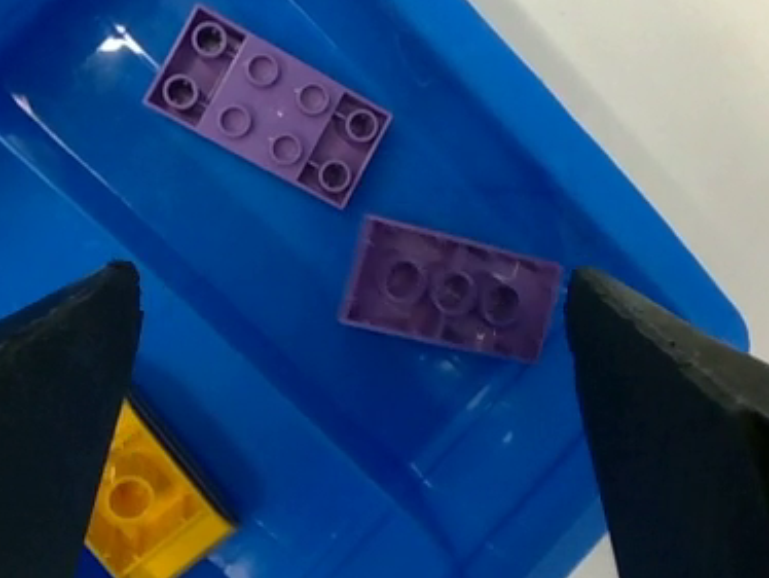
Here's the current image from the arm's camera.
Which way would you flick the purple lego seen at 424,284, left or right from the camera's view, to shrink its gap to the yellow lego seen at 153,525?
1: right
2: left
2
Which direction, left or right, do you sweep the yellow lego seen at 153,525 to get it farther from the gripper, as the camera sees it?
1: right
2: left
2
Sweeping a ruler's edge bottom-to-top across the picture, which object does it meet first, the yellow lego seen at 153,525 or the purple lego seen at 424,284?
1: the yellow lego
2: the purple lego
1
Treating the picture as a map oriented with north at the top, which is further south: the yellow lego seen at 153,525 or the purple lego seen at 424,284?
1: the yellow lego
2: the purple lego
1
